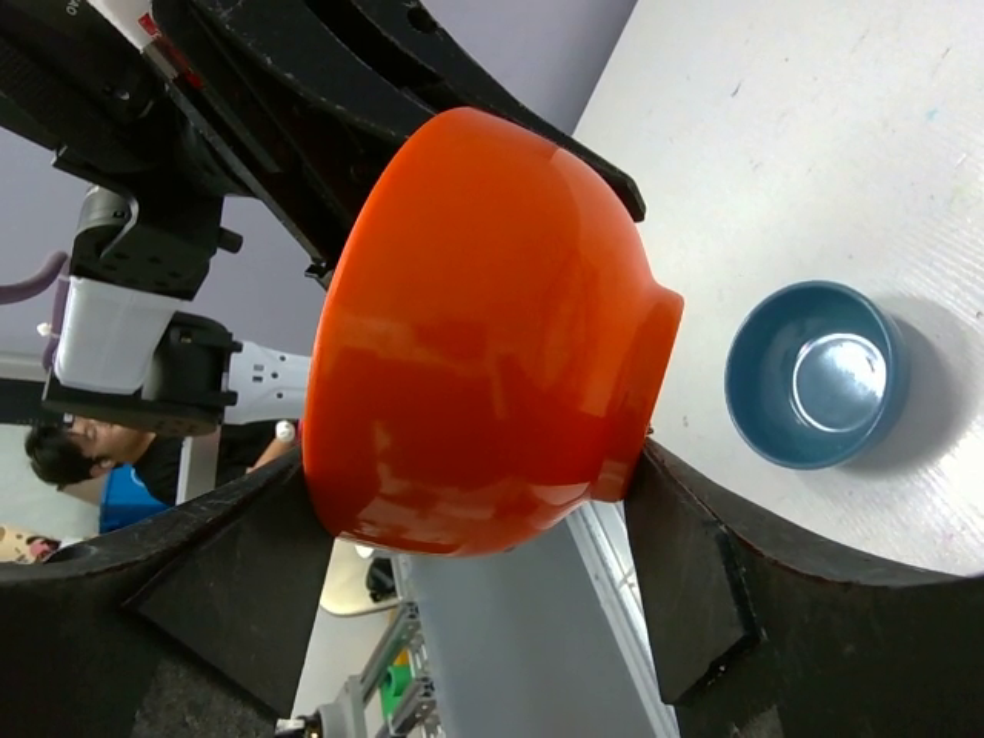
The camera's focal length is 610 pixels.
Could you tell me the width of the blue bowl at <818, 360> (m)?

Edge to edge, the blue bowl at <818, 360> spans 0.112 m.

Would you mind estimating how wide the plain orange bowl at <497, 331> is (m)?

To grasp the plain orange bowl at <497, 331>, the gripper must open about 0.068 m.

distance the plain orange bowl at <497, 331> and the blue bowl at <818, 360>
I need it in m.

The Euclidean distance from the plain orange bowl at <497, 331> to the blue bowl at <818, 360> measures 0.365 m.

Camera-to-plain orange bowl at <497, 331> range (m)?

In camera coordinates, the plain orange bowl at <497, 331> has a depth of 0.106 m.

